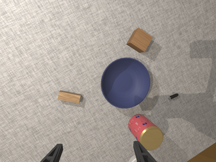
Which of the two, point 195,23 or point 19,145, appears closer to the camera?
point 19,145

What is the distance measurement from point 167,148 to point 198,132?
145 millimetres

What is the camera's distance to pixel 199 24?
0.519m

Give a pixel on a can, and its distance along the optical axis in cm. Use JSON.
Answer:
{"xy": [146, 132], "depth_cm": 40.6}

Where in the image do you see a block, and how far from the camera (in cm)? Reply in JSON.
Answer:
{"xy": [69, 97], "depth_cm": 44.3}

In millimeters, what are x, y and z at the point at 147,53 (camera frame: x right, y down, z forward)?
(136, -94, 496)

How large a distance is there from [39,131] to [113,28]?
1.340 ft

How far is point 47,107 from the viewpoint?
456 millimetres

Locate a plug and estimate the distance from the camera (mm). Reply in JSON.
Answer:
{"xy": [173, 96], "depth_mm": 520}

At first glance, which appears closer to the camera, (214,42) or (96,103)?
(96,103)

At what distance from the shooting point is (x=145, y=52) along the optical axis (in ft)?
1.622

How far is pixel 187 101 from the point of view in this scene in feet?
1.794

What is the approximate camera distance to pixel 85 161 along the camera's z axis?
19.68 inches

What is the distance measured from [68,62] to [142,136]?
0.313 meters

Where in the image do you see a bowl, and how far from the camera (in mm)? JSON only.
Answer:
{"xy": [125, 83], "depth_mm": 489}

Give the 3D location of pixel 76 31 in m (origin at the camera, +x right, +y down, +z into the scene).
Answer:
(-0.098, -0.153, 0.446)

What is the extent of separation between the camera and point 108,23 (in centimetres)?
46.1

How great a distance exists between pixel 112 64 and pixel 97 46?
0.264ft

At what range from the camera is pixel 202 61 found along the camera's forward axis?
53.8 cm

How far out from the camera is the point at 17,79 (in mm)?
431

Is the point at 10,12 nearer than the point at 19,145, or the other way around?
the point at 10,12
